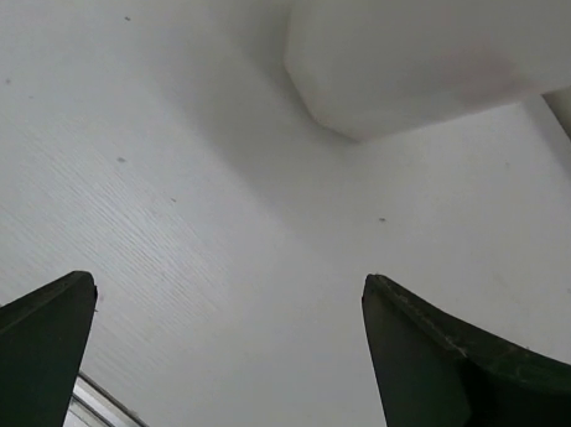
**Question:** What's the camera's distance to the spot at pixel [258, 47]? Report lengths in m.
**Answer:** Roughly 0.459 m.

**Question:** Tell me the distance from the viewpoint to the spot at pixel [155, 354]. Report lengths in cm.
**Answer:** The depth is 35.0 cm.

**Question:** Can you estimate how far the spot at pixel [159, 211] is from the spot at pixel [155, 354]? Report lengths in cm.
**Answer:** Roughly 10.9 cm in a straight line.

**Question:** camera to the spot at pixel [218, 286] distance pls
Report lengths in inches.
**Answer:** Its depth is about 15.4 in.

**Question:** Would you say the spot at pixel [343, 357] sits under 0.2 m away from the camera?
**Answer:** Nope.

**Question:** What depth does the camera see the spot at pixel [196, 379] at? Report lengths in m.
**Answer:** Somewhere near 0.365 m.

